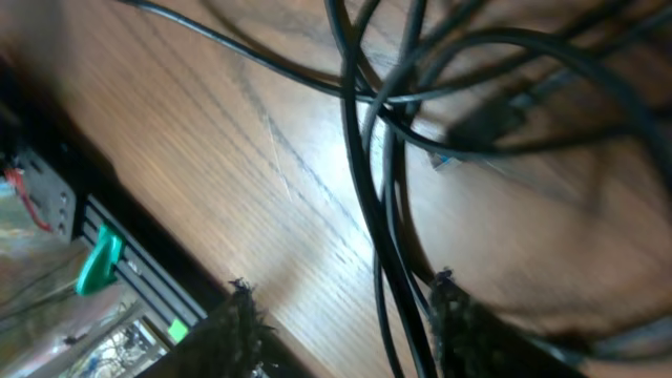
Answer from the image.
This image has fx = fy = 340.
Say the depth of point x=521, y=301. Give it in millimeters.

150mm

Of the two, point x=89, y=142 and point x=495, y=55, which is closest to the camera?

point x=495, y=55

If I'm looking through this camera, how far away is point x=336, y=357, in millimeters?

218mm

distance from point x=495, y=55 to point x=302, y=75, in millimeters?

82mm

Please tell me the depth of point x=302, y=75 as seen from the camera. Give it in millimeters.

160mm

